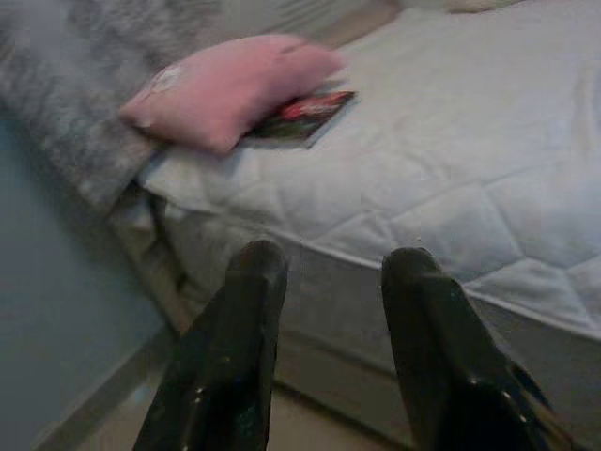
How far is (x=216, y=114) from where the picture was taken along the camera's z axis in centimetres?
62.0

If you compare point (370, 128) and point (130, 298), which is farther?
point (130, 298)

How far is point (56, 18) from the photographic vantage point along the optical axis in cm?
66.9

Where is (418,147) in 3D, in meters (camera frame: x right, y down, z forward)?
(0.146, -0.104, 0.502)

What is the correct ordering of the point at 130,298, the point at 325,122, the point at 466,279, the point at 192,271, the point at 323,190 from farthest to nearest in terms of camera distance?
the point at 130,298, the point at 192,271, the point at 325,122, the point at 323,190, the point at 466,279

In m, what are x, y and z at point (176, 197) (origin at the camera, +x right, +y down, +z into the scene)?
(-0.224, -0.050, 0.654)

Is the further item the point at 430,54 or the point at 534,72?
the point at 430,54

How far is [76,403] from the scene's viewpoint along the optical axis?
895 millimetres

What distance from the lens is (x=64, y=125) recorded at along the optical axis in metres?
0.64

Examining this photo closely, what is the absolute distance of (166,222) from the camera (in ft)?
2.34

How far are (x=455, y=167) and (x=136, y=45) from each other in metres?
0.68

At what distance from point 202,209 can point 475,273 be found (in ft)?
1.41

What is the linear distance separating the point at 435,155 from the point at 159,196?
0.49 meters

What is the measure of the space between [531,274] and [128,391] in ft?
3.26

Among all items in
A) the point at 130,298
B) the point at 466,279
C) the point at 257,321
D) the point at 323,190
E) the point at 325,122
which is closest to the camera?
the point at 257,321

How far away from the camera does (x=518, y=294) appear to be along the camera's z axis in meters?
0.38

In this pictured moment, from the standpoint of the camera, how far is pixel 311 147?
59.0cm

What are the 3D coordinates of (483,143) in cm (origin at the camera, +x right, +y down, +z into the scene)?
(21.6, -10.3, 46.8)

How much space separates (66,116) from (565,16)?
1044 mm

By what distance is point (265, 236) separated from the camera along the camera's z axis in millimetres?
588

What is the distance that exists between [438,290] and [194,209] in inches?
23.94

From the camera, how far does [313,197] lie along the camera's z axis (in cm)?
52.8

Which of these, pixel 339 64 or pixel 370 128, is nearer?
pixel 370 128
